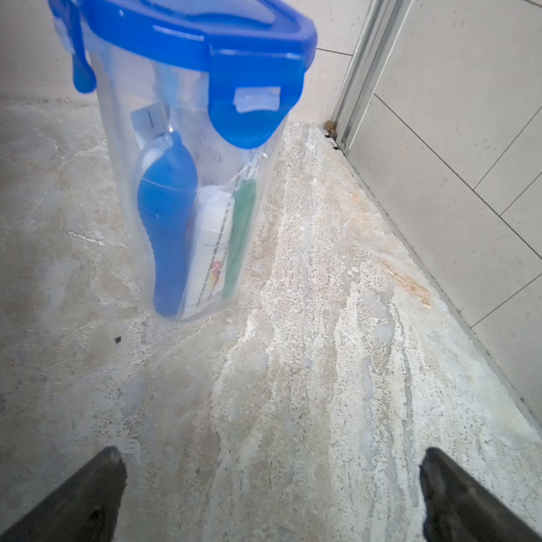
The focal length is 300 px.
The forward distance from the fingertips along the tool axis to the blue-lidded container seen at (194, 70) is 4.3 centimeters.
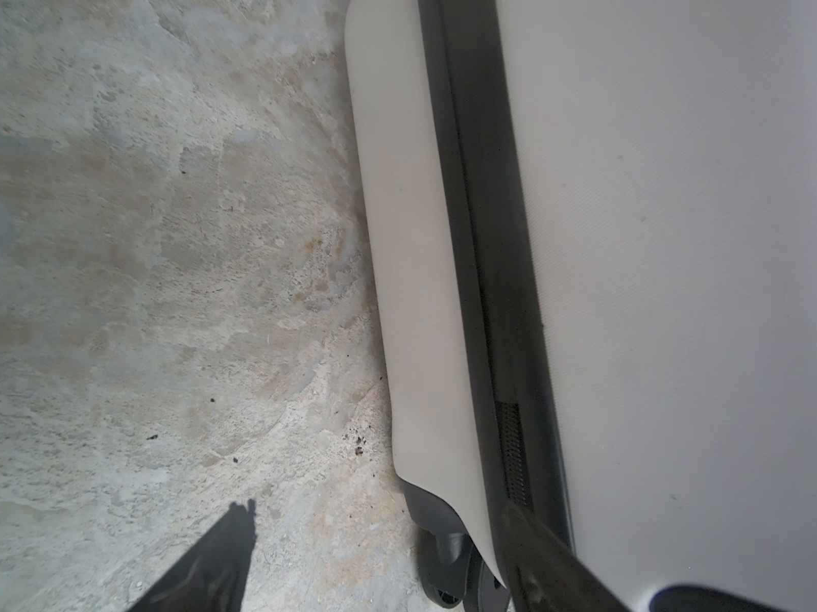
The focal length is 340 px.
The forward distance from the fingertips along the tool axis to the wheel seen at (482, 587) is 6.3 centimeters.
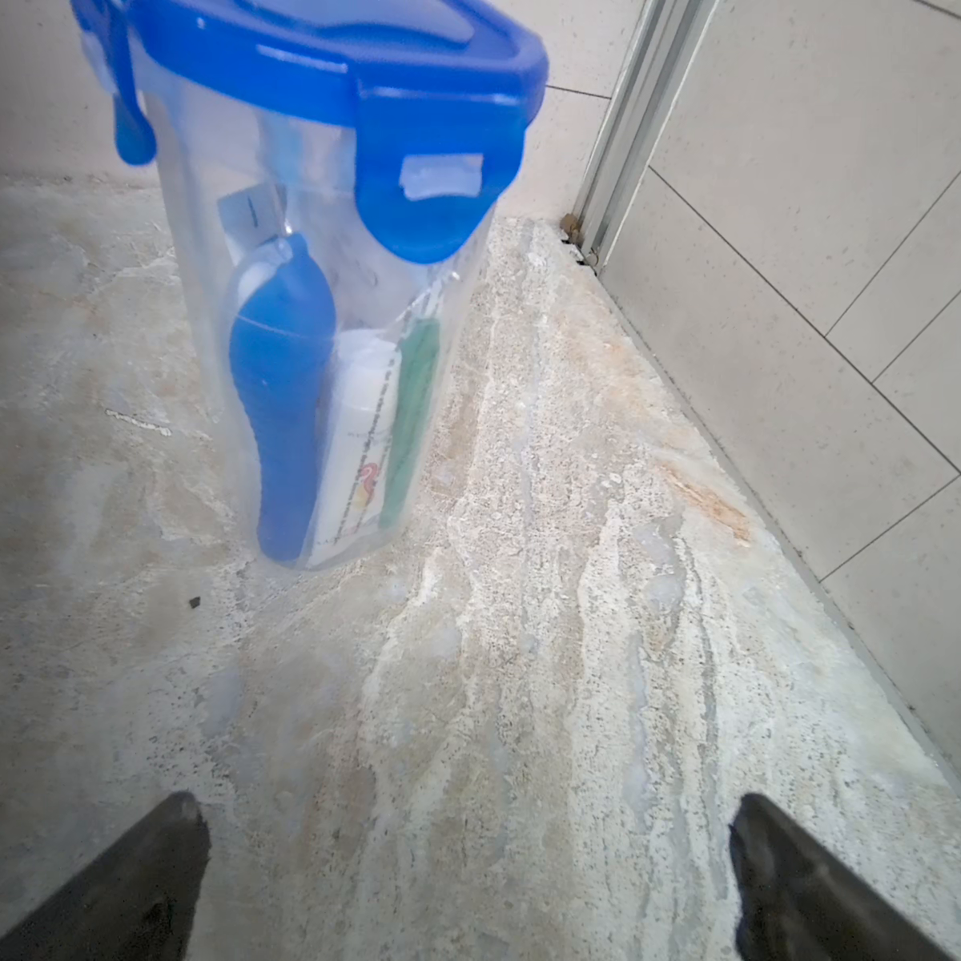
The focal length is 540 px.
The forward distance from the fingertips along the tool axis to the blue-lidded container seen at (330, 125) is 4.3 centimeters.
